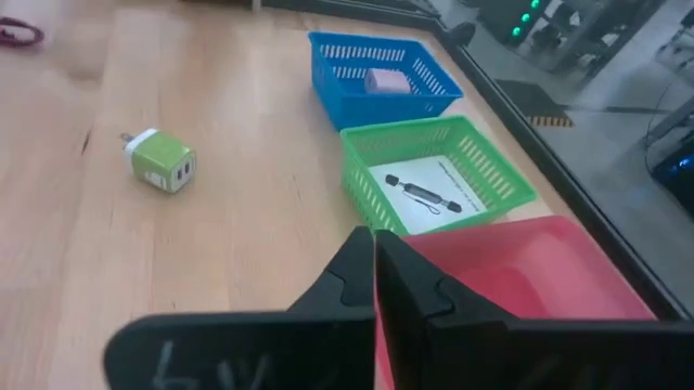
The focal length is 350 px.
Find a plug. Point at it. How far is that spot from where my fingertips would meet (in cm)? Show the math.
Where the fingertips would meet: pixel (381, 253), depth ~ 10.9 cm
Plug: pixel (159, 158), depth ~ 25.5 cm
Ahead = object depth - fingertip depth = 25.5 - 10.9 = 14.6 cm
Right of the fingertips ~ -14.7 cm
Down from the fingertips ~ -4.4 cm
Straight-line distance = sqrt(ahead**2 + right**2 + down**2) = sqrt(14.6**2 + (-14.7)**2 + (-4.4)**2) = 21.2 cm
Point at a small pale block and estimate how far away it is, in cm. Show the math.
Location: (386, 81)
Edges: (365, 80), (407, 81)
Apparent span = sqrt((407 - 365)**2 + (81 - 80)**2) = 42 px
Real span ~ 5.0 cm
Distance from the camera = focal length * real span / apparent span = 350 * 5.0 / 42 = 41.7 cm
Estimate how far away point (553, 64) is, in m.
3.05
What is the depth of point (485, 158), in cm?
35.0
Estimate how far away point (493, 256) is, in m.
0.30
